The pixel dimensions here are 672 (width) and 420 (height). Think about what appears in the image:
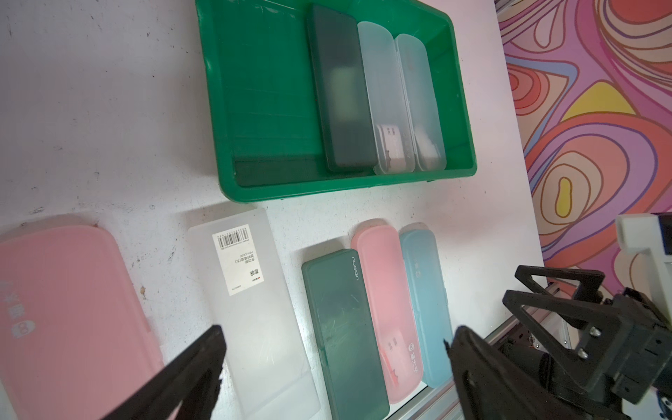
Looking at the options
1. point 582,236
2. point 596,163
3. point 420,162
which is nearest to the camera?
point 420,162

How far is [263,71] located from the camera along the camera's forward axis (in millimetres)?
273

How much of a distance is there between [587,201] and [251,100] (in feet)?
2.46

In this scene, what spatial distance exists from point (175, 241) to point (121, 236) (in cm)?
3.8

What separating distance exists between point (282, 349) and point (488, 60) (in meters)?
0.70

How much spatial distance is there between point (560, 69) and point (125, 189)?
0.86 metres

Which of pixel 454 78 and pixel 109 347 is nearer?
pixel 109 347

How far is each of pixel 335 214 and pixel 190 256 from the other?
0.17 meters

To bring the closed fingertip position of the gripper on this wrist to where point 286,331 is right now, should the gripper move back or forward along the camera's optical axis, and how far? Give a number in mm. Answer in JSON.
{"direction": "forward", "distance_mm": 142}

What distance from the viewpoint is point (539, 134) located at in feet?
2.01

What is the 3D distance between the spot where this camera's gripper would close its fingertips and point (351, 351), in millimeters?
209

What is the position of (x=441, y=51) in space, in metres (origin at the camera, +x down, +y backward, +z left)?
(-0.241, -0.391, -0.174)

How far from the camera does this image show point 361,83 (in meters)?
0.32

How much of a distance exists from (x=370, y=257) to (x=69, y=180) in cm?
29.8

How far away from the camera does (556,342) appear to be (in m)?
0.22

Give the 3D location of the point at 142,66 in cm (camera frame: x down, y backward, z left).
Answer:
(-12.3, -22.0, 18.2)

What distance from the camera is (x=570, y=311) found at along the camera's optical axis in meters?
0.21

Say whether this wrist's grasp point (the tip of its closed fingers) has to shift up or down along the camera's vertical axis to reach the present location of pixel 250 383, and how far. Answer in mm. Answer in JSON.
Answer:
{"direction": "down", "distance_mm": 103}

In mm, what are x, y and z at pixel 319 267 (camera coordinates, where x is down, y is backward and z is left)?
(64, -263, 19)

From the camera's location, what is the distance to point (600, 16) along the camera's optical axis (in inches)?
19.62

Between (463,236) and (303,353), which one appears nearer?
(303,353)

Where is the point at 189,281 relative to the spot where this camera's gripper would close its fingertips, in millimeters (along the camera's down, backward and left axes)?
(15, -126, 139)

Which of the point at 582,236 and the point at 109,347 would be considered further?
the point at 582,236

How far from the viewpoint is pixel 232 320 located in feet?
0.70

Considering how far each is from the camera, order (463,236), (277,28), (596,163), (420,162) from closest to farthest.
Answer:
(277,28)
(420,162)
(463,236)
(596,163)

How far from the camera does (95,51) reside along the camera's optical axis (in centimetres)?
20.4

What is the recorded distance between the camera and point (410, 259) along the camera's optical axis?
34.7 centimetres
